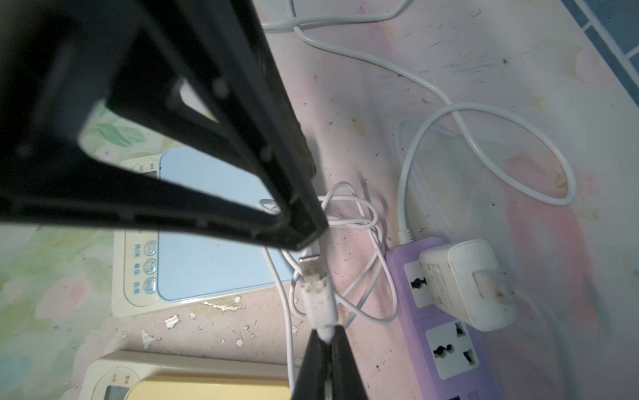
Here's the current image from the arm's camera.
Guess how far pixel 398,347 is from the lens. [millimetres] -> Pixel 398,347 has a depth from the camera of 205mm.
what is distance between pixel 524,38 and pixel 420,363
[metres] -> distance from pixel 524,38 to pixel 420,363 is roughly 0.393m
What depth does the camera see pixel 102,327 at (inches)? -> Pixel 102,327 has a depth from the camera of 7.9in.
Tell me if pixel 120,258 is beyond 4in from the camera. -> yes
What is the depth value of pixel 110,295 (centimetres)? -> The distance between the lens and pixel 110,295 is 20.7cm.
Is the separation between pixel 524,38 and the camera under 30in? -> yes
